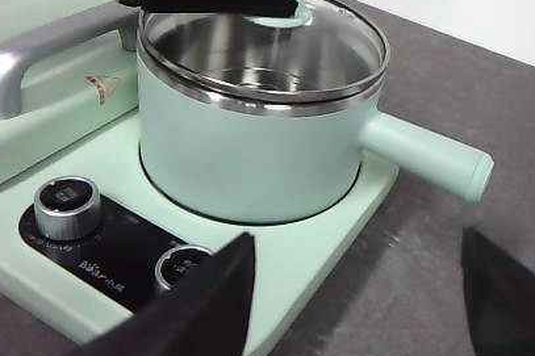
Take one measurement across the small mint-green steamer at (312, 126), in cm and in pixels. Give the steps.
Actual size ≈ 13.0 cm
Endpoints: (299, 6), (322, 211)
Apparent size = √((322 - 299)² + (211 - 6)²) = 206 px
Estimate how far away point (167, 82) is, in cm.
32.4
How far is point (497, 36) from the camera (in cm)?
75.1
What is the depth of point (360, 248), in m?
0.44
